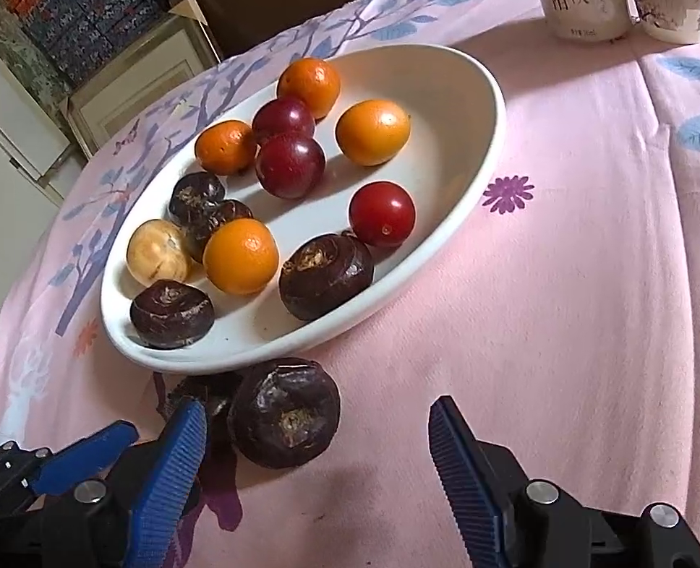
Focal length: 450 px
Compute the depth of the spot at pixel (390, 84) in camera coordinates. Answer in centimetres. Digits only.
27.7

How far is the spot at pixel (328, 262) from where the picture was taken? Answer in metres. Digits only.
0.174

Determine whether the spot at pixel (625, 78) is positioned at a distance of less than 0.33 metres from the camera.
yes

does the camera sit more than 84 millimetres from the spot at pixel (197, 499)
yes

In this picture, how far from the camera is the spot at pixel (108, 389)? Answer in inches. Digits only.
9.6

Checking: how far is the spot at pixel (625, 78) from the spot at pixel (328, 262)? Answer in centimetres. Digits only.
20.5

